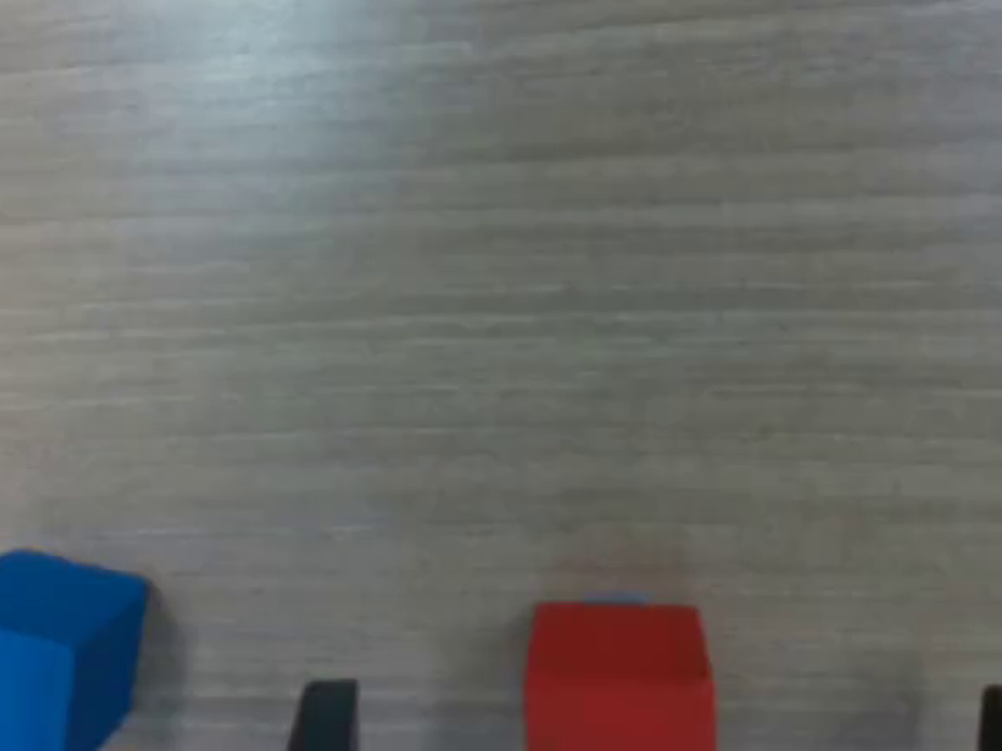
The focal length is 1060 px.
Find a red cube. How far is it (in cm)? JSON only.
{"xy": [621, 673], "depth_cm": 14.6}
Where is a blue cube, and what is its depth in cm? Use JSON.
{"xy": [28, 645], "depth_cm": 15.6}
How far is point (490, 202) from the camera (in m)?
0.163
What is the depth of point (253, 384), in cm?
17.3
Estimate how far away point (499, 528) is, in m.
0.170
